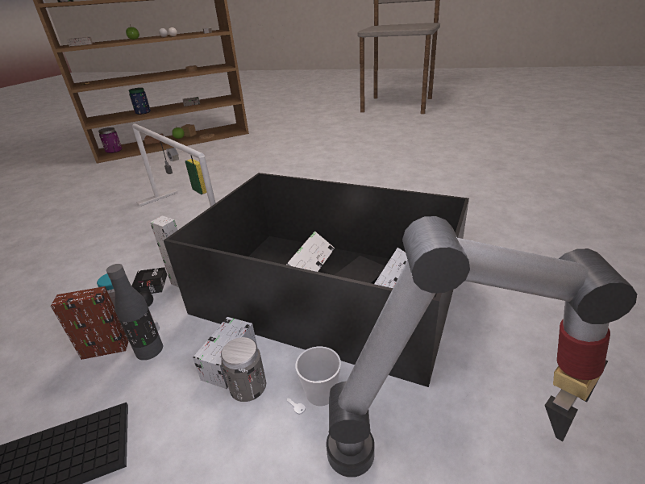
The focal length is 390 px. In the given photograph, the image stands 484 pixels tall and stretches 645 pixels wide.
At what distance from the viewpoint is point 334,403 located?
590 millimetres

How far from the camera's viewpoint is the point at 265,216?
124.0cm

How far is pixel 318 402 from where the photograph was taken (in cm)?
73.5

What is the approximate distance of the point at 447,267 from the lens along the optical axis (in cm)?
41.2

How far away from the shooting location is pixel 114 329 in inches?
33.79

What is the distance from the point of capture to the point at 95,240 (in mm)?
1335

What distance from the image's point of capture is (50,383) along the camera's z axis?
0.831 meters

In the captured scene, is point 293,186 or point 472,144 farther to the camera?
point 472,144

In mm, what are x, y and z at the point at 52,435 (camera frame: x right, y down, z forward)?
(-490, 350, 710)

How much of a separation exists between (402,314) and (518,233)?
0.906 metres

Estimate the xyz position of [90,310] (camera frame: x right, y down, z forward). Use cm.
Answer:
(-48.6, 14.4, 82.2)

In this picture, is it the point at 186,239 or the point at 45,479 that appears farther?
the point at 186,239

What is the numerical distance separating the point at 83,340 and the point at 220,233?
39.2 centimetres

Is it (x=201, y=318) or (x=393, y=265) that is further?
(x=201, y=318)

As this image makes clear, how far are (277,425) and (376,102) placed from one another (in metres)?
2.420

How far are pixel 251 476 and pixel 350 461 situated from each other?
0.549 feet

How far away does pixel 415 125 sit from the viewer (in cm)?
221.1
